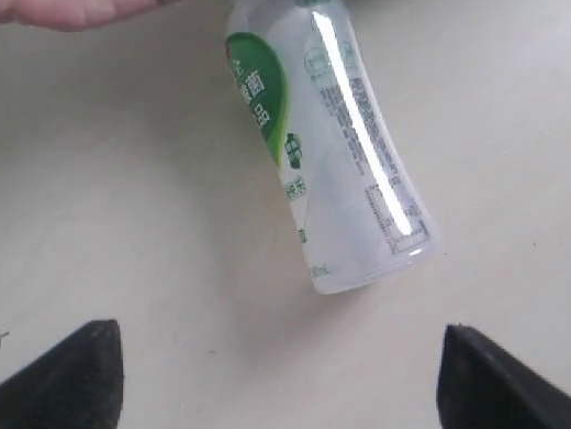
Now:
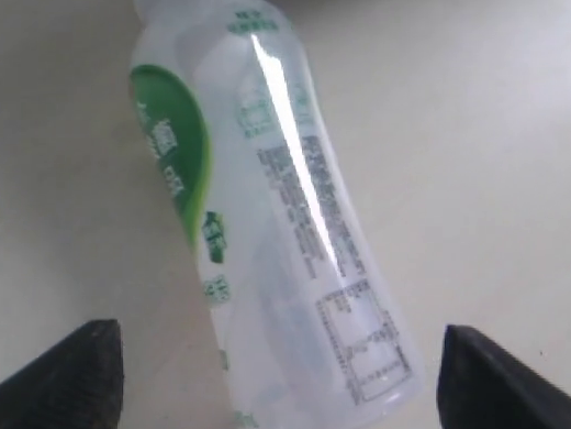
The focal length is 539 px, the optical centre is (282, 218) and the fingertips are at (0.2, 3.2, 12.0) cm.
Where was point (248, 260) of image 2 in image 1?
[317, 165]
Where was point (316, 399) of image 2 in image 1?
[366, 252]
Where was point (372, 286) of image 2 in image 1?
[403, 181]
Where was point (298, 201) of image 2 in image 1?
[349, 124]
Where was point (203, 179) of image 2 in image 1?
[284, 111]
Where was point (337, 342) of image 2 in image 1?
[379, 215]
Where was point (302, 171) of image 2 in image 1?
[351, 103]
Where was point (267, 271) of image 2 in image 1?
[330, 171]
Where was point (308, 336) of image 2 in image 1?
[359, 212]
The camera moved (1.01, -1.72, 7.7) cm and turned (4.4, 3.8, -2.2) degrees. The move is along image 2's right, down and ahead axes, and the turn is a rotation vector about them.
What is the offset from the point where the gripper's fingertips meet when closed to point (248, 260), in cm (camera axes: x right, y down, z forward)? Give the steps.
Match in image 1: (317, 165)
Lens distortion: small
With the camera's turn undone = (317, 165) rotated by (-4.4, -3.8, 2.2) degrees = (282, 207)
Shift in y = 207 − 260 = -53 px
Pixels from centre = 207 − 218 = -11 px
Depth = (focal length × move down − pixels from centre × move ahead) ÷ shift = (539 × (-1.72) − (-11) × 7.7) ÷ (-53) = (-927.08 − (-84.7)) ÷ (-53) = -842.38 ÷ (-53) = 15.9 cm
Right of the camera = (x − centre x) × depth ÷ focal length = (248 − 282) × 15.9 ÷ 539 = -1.0 cm
Down from the camera = (y − centre y) × depth ÷ focal length = (260 − 218) × 15.9 ÷ 539 = 1.2 cm
From the fingertips = (right, down, depth) − fingertips = (-1.0, 1.2, 15.9) − (0.2, 3.2, 12.0) = (-1.2, -2.0, 3.9) cm
Between the fingers? no
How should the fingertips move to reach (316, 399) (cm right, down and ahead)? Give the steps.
Match in image 1: (366, 252)
Lens distortion: small
With the camera's turn undone = (366, 252) rotated by (-4.4, -3.8, 2.2) degrees = (328, 296)
Shift in y = 296 − 399 = -103 px
Pixels from centre = 296 − 218 = 78 px
Depth = (focal length × move down − pixels from centre × move ahead) ÷ shift = (539 × (-1.72) − 78 × 7.7) ÷ (-103) = (-927.08 − 600.6) ÷ (-103) = -1527.68 ÷ (-103) = 14.8 cm
Right of the camera = (x − centre x) × depth ÷ focal length = (316 − 282) × 14.8 ÷ 539 = 0.9 cm
Down from the camera = (y − centre y) × depth ÷ focal length = (399 − 218) × 14.8 ÷ 539 = 5.0 cm
From the fingertips = (right, down, depth) − fingertips = (0.9, 5.0, 14.8) − (0.2, 3.2, 12.0) = (0.7, 1.8, 2.8) cm
Between the fingers? no
